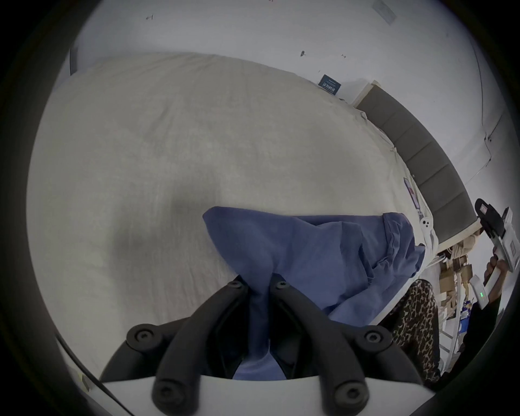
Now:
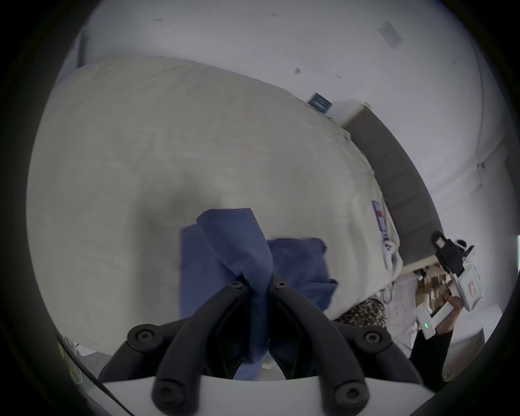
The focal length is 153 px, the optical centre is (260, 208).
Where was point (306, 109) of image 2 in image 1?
[319, 91]
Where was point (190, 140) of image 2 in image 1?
[217, 107]
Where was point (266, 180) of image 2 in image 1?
[314, 150]
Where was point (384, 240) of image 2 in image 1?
[421, 218]
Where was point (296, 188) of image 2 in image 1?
[343, 160]
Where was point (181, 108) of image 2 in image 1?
[198, 82]
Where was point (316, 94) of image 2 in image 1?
[325, 76]
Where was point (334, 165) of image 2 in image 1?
[364, 140]
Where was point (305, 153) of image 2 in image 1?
[337, 127]
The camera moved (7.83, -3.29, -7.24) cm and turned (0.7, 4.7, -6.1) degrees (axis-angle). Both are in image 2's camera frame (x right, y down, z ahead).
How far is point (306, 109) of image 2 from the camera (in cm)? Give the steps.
In image 1: (319, 91)
Lens distortion: too large to triangulate
Depth by eye ≈ 78.5 cm
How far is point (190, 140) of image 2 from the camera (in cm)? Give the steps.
In image 1: (217, 107)
Lens distortion: too large to triangulate
Depth by eye ≈ 28.9 cm
